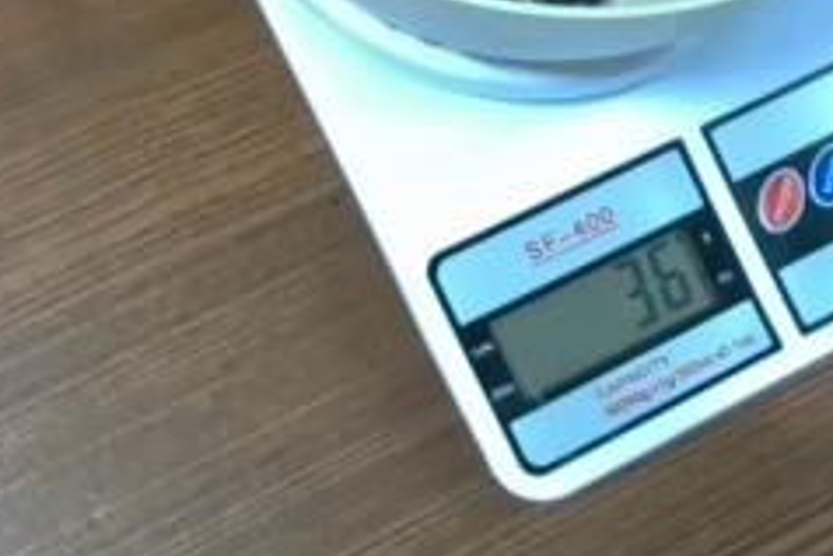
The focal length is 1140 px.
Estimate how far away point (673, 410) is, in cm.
26.3
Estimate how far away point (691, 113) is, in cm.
27.0
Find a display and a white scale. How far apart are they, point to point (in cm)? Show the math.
Display: pixel (638, 298), depth: about 26.4 cm
White scale: pixel (659, 222), depth: about 26.6 cm
Difference in the image plane: about 1.9 cm
Depth difference = 26.6 - 26.4 = 0.2 cm
Distance = sqrt(difference in the image plane^2 + depth difference^2) = sqrt(1.9^2 + 0.2^2) = 1.9 cm
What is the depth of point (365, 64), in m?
0.26
